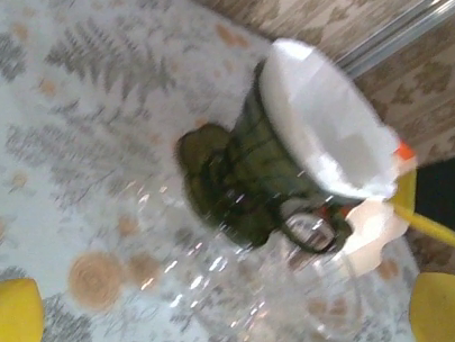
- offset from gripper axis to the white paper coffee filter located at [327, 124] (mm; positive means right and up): 69, -45
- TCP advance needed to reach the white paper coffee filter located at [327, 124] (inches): 7
